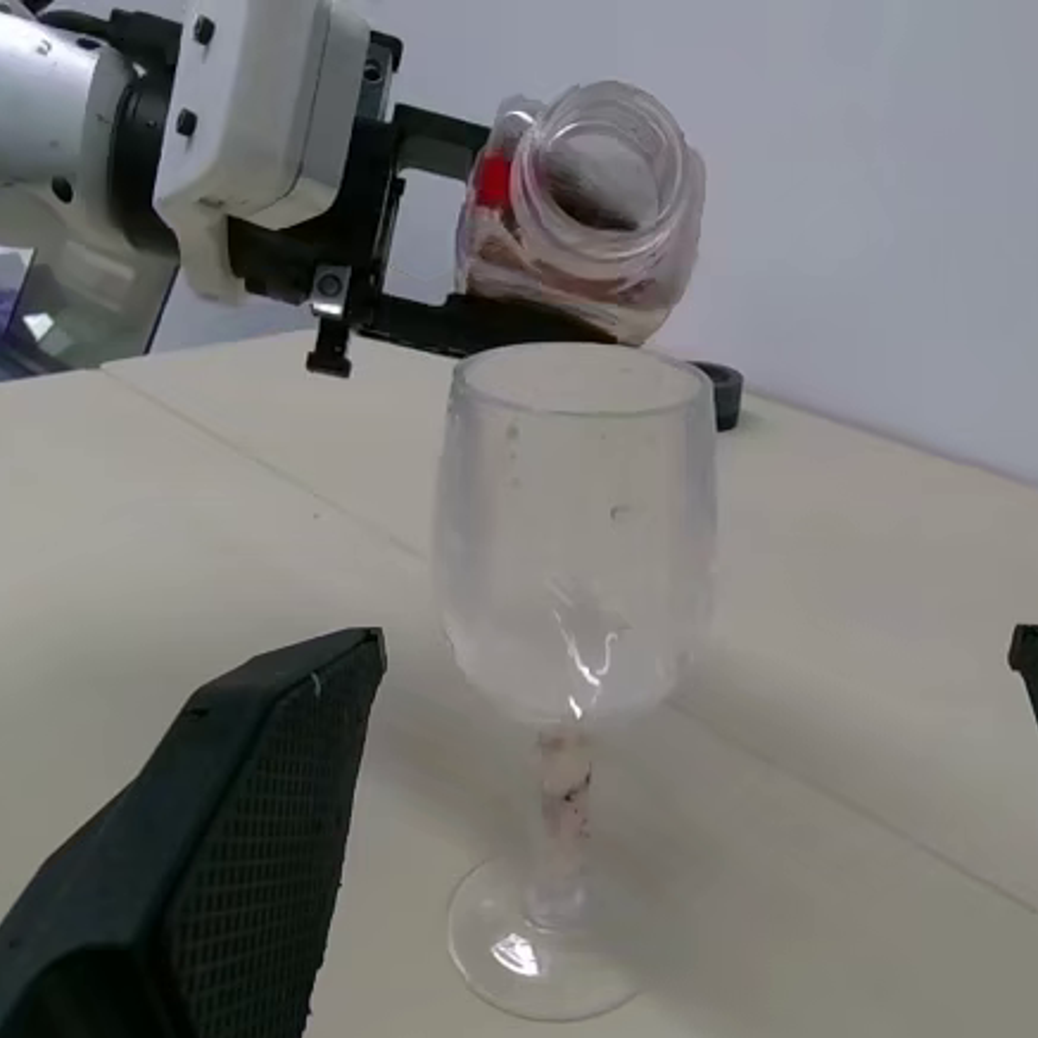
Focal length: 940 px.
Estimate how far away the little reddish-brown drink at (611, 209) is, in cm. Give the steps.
Physical size ≈ 5.4 cm
Opposite edges: (476, 165), (700, 238)
Apparent size = sqrt((700 - 476)^2 + (238 - 165)^2) = 236 px
Depth = focal length * physical size / apparent size = 940 * 5.4 / 236 = 21.5 cm
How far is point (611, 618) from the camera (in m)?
0.195
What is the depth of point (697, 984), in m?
0.261
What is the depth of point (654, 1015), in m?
0.252
